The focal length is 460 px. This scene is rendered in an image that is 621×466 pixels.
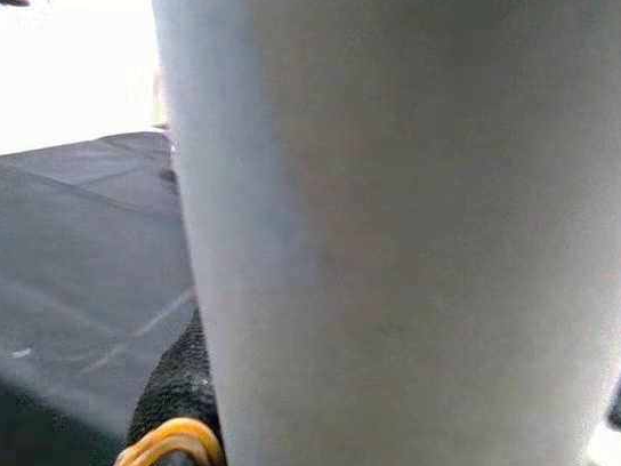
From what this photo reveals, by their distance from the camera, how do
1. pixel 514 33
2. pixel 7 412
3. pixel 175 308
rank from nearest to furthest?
pixel 514 33
pixel 7 412
pixel 175 308

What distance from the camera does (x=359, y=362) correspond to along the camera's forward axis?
2.06 inches

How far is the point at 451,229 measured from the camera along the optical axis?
4.5 centimetres

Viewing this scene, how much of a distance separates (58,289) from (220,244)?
0.340 m

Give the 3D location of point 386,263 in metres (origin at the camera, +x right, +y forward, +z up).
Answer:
(0.008, 0.047, -0.003)

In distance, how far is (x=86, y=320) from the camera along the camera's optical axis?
316 millimetres

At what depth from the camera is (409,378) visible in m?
0.052

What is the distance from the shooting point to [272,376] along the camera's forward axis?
0.187ft

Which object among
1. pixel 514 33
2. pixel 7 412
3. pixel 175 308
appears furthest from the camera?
pixel 175 308

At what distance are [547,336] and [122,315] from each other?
0.326 meters

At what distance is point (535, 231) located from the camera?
0.146 ft

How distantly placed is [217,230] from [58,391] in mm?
254

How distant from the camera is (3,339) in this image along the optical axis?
28.3 centimetres

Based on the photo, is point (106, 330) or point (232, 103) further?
point (106, 330)

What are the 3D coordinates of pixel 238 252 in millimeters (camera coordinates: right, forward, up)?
(-8, 53, -2)

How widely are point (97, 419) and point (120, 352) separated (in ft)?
0.180

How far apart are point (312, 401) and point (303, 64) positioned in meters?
0.038

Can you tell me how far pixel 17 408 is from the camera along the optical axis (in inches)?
9.58

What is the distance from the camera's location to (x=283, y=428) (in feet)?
0.194

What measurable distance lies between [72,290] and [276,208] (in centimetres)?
34.7

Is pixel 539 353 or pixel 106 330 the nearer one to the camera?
pixel 539 353

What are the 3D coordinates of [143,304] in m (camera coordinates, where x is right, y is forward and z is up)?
(-0.125, 0.347, -0.054)
